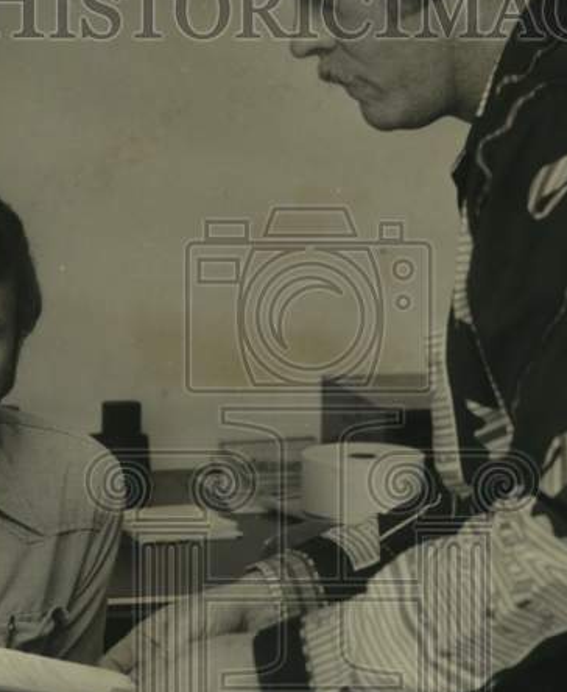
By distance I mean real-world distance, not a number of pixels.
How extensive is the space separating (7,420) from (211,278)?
260 millimetres

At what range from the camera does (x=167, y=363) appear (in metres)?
1.91

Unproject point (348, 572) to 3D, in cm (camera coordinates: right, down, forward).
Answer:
(7, 24, 190)

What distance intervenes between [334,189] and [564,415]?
0.34 m

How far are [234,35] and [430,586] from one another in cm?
61

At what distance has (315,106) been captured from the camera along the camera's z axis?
193cm

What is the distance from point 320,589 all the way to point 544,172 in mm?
485

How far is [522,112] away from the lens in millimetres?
1903

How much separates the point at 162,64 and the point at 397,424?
447mm

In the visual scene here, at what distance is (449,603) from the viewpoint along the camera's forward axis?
1854 mm

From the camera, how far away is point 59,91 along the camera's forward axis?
6.19 feet

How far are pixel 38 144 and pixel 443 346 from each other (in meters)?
0.47

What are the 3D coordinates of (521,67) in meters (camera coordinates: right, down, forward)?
(0.24, -0.29, 1.92)

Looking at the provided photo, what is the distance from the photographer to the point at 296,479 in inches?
75.3

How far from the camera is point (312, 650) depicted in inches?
74.2

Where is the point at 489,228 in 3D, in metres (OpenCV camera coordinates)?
(0.21, -0.12, 1.90)

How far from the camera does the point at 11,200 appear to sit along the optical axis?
1.88 m

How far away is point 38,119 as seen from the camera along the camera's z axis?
1883mm
